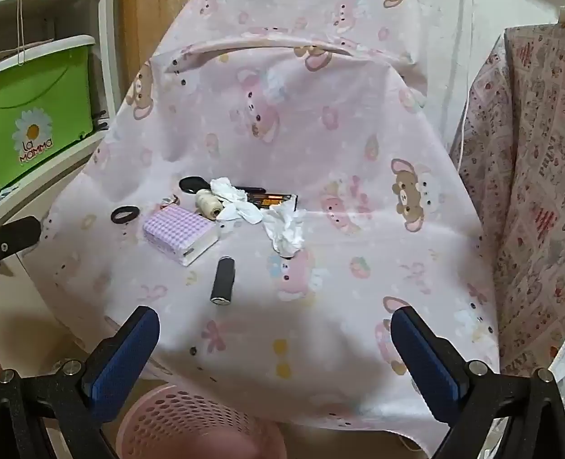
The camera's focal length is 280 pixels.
Input: How far back from the lens is point (x=213, y=127), in cm? Return JSON.
Output: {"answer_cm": 31.9}
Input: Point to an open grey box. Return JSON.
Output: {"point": null}
Input: Give me the depth of point (x=232, y=245). Use cm. Return JSON.
Output: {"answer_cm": 29.8}
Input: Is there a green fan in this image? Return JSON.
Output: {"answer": false}
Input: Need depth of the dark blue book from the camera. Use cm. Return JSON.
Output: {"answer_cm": null}
Input: Point to the pink basket, then give the depth in cm. Return JSON.
Output: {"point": [204, 434], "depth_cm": 44.6}
